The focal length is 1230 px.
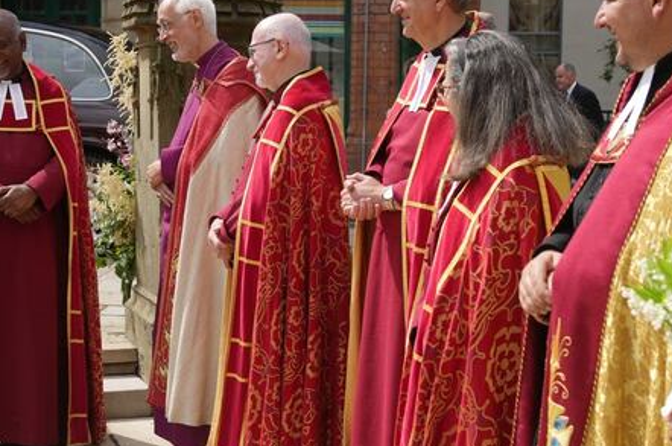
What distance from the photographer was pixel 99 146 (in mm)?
10578

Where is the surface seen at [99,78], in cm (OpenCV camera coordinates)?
(-209, -128, 1084)

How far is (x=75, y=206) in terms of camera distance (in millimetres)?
5736

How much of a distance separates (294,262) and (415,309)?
1.13m

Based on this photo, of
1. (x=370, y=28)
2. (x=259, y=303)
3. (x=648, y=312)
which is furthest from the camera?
(x=370, y=28)

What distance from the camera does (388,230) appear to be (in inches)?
166

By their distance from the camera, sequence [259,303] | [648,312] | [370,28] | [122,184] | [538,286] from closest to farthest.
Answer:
[648,312] → [538,286] → [259,303] → [122,184] → [370,28]

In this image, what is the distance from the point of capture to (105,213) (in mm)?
7124

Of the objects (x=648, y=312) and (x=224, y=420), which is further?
(x=224, y=420)

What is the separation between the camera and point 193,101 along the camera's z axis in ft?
18.5

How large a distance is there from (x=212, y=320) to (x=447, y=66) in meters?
2.27

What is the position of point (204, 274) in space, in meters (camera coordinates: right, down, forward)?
(-0.57, 0.23, 5.33)

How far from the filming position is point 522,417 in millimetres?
2998

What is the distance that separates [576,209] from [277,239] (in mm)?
1874

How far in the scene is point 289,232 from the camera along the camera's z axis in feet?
15.3

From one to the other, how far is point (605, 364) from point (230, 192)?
2.95 metres

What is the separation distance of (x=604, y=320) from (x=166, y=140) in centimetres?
409

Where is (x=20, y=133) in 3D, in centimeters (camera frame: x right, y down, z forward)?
(-146, -42, 567)

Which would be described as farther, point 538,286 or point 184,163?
point 184,163

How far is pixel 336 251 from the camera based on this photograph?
475 cm

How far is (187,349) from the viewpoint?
5290 millimetres

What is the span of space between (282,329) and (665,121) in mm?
2271
